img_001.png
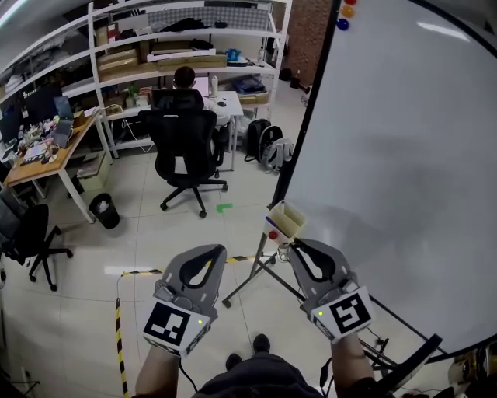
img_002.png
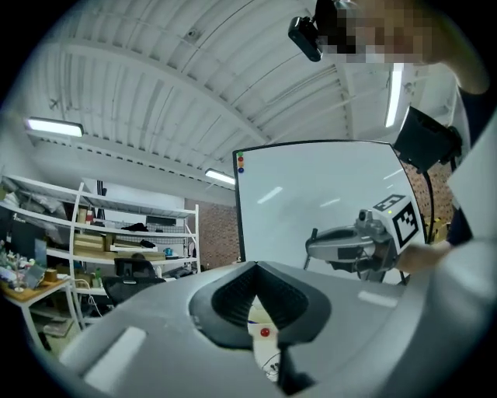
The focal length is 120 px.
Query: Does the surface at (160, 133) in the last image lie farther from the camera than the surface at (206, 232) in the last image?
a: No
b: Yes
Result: a
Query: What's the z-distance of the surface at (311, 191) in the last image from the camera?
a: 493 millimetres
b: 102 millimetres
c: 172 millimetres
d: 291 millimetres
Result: a
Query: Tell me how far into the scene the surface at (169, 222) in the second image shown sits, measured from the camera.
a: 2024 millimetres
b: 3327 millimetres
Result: b
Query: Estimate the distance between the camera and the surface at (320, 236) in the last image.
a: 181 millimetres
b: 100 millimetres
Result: a
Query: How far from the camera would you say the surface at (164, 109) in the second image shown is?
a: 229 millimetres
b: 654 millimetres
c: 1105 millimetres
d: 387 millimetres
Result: c
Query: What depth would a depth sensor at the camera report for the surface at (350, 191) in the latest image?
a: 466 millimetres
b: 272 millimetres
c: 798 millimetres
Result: a
